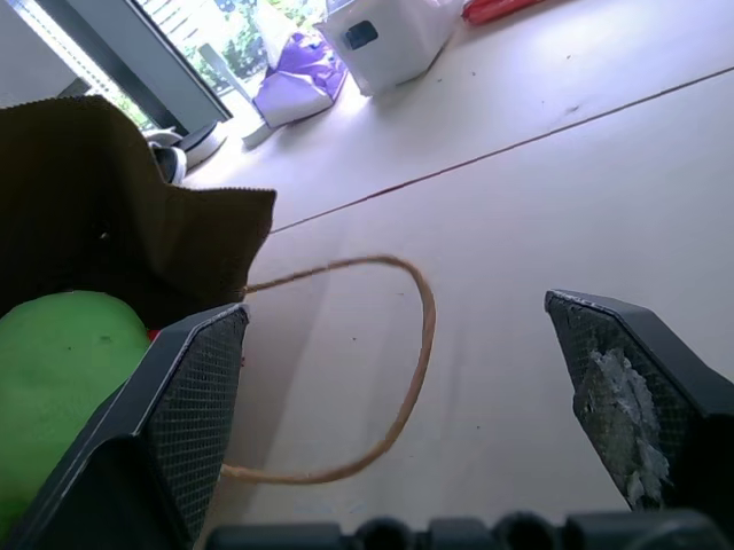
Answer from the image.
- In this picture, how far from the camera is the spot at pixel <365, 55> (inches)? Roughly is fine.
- Somewhere near 16in.
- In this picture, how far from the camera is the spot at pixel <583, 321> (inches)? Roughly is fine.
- Somewhere near 3in.
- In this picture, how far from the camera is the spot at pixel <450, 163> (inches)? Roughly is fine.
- Somewhere near 11in.
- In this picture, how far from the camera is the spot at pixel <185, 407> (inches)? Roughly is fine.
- Somewhere near 3in.
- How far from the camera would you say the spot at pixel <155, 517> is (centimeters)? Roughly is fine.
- I'd say 6cm.
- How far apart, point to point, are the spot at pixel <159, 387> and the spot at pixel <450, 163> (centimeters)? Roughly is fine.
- Roughly 24cm in a straight line.
